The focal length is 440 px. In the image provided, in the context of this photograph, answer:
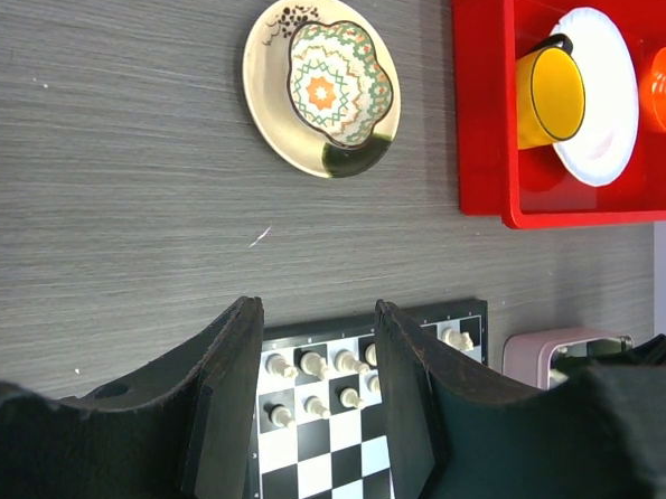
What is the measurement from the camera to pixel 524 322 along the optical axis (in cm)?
53.2

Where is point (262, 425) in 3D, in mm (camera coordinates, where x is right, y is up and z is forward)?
(-55, -137, 338)

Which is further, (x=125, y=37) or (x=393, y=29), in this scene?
(x=393, y=29)

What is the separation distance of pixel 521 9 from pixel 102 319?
536 millimetres

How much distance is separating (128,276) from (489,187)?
331 millimetres

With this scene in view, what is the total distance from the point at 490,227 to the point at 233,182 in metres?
0.301

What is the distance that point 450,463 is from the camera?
2.44 inches

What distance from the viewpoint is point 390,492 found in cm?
40.3

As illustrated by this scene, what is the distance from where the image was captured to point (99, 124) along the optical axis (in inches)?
11.54

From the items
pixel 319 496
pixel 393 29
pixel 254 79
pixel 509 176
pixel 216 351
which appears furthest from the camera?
pixel 393 29

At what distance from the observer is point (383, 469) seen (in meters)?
0.398

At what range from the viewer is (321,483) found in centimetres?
36.5

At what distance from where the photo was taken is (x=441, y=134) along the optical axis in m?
0.458

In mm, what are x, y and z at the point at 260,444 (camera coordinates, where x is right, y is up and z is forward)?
(-56, -151, 337)

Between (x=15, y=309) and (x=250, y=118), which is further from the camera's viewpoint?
(x=250, y=118)

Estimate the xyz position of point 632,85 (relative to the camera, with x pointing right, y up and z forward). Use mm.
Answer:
(391, 214, 575)

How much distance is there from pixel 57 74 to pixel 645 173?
2.483 ft

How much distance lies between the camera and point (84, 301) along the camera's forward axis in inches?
11.36

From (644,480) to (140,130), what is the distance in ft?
1.094

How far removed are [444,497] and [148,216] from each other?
288 mm

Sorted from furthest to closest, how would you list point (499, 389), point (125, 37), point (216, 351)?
point (125, 37), point (216, 351), point (499, 389)

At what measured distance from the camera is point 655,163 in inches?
25.84

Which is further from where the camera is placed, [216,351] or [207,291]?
[207,291]
